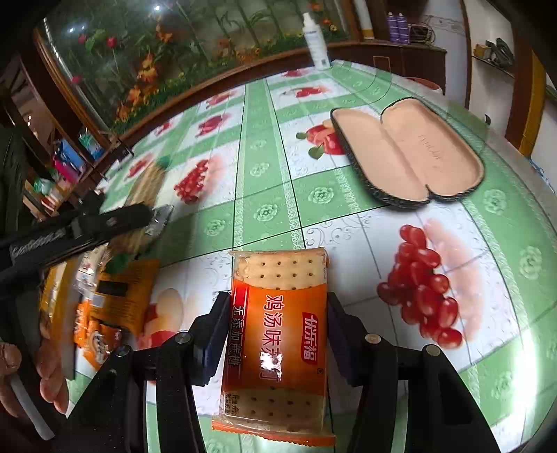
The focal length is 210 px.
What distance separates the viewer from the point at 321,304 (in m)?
0.102

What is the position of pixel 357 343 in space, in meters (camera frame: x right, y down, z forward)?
(0.032, 0.040, 0.072)

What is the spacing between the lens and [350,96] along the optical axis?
282 mm

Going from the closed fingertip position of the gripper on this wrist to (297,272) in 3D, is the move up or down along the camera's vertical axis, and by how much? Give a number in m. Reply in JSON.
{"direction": "up", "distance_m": 0.019}

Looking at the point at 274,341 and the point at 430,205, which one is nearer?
the point at 274,341

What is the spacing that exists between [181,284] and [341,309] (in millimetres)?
143

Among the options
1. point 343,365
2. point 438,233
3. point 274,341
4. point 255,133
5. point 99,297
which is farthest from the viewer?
point 255,133

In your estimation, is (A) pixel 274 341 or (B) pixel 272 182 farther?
(B) pixel 272 182

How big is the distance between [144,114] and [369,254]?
1504 mm

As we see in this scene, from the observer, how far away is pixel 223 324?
0.094 meters

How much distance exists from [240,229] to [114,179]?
20.66 inches

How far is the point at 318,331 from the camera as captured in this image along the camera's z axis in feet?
0.307

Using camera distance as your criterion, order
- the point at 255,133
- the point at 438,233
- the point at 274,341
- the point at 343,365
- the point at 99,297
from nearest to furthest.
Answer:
the point at 343,365, the point at 274,341, the point at 438,233, the point at 99,297, the point at 255,133

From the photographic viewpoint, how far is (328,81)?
1.146 ft

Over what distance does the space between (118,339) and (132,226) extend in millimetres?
128

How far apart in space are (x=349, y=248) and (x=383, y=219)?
0.038m

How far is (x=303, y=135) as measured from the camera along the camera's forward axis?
0.798ft

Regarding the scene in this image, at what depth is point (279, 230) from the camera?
17.6 centimetres

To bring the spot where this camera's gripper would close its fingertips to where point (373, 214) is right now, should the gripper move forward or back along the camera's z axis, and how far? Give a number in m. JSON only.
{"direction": "forward", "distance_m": 0.026}

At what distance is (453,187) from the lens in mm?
125

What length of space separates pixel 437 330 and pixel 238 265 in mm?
133

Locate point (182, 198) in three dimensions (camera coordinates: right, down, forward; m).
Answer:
(-0.119, -0.054, 0.253)

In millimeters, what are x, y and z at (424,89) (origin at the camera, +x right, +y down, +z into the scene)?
(174, -176, 155)

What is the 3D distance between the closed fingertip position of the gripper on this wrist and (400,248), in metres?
0.093

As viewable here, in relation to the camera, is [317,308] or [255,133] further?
[255,133]

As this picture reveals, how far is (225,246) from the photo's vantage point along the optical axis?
0.186 m

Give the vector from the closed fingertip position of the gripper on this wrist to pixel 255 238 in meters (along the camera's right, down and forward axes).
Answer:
(-0.018, -0.038, 0.050)
